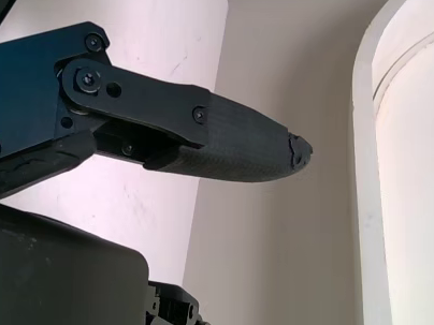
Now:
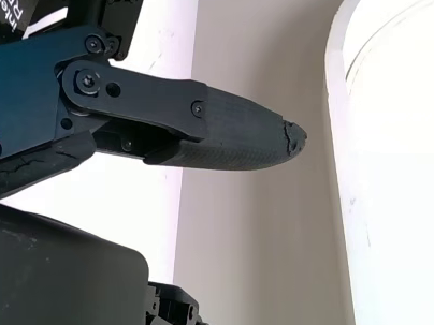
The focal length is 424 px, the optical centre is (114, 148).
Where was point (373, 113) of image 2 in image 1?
[400, 130]
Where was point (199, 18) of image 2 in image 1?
[229, 27]
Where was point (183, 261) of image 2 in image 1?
[195, 264]
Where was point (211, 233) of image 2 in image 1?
[225, 239]
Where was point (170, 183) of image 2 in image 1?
[187, 186]
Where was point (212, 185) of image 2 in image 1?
[230, 191]
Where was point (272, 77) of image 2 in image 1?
[298, 89]
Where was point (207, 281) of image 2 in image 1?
[218, 286]
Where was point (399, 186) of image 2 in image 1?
[422, 206]
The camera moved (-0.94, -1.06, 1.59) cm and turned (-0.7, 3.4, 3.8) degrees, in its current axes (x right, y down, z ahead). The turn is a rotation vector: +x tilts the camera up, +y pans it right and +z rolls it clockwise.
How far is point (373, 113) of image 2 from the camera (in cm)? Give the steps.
Match in image 1: (400, 130)
Lens distortion: too large to triangulate
Depth ≈ 85.9 cm
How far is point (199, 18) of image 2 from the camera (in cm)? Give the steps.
Match in image 1: (229, 27)
Lens distortion: small
Corrected for the turn = (229, 27) rotated by (0.7, -3.4, -3.8) degrees = (194, 17)
Disparity in x = 194 − 199 = -5 px, too small to triangulate
Depth ≈ 108.4 cm
